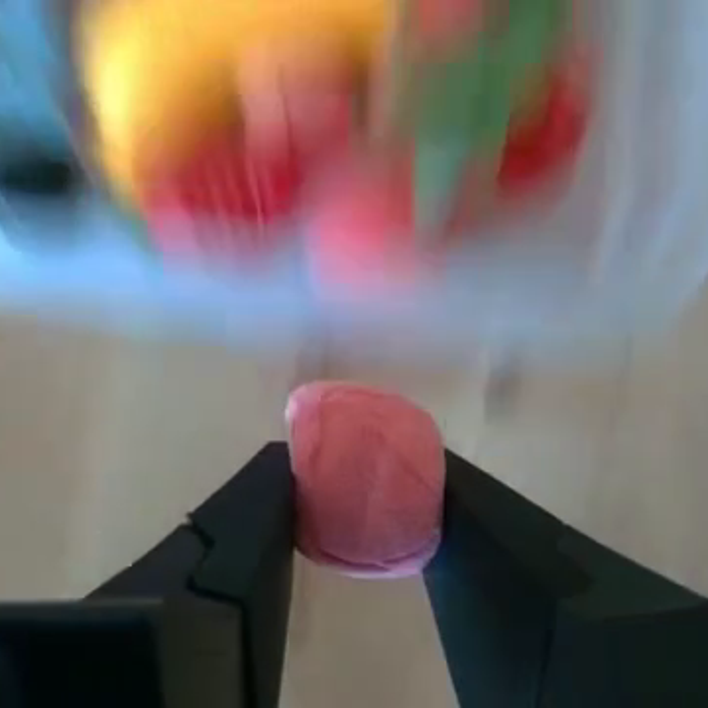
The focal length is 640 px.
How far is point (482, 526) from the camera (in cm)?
7.4
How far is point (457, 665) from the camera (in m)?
0.083
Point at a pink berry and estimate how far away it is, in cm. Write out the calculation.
Location: (362, 478)
Endpoints: (365, 386), (365, 577)
Apparent span = 577 - 386 = 191 px
Physical span ≈ 2.7 cm
Distance = focal length · physical span / apparent span = 640 · 2.7 / 191 = 9.0 cm
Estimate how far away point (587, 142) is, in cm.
15.1
